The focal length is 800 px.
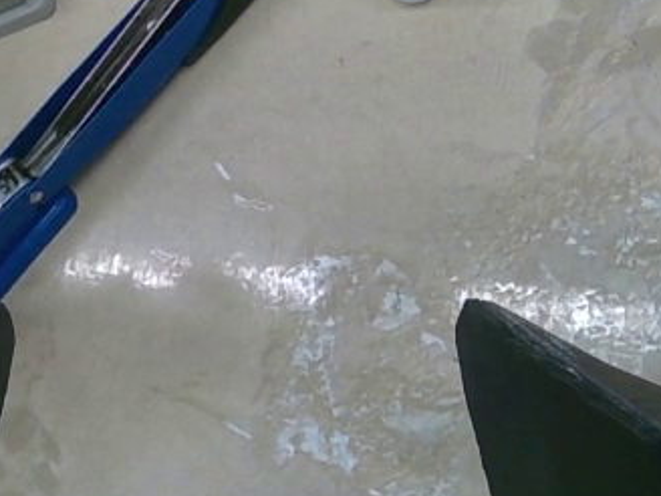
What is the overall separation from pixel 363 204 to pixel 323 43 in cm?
6.8

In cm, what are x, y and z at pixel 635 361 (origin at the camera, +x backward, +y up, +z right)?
(-25.6, -3.5, 9.3)

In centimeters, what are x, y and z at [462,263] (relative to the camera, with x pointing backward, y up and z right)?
(-27.7, -0.5, 4.4)

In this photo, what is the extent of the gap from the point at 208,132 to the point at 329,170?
0.055 m

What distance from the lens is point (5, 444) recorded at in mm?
316

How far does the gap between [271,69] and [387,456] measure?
0.502ft

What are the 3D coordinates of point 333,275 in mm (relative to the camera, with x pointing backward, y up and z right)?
(-290, -10, 0)

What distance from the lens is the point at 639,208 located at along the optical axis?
0.265 metres

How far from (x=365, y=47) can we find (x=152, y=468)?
0.587 ft

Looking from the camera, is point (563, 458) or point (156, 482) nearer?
point (563, 458)

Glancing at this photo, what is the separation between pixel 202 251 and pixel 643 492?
0.237 m

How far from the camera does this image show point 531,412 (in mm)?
117

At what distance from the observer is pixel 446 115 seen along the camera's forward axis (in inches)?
11.38

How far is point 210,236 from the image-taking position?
30.7 cm

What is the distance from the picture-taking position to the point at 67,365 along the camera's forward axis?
1.033 ft

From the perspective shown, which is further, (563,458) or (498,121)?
(498,121)

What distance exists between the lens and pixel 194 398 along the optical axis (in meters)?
0.296

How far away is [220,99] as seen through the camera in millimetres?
318

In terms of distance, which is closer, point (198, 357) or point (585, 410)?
point (585, 410)

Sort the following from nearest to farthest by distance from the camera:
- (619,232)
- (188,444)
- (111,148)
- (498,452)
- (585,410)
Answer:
1. (585,410)
2. (498,452)
3. (619,232)
4. (188,444)
5. (111,148)

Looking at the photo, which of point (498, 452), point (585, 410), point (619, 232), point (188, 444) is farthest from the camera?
point (188, 444)

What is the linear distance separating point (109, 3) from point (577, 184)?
0.214 metres

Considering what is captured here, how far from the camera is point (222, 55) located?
32.2 cm
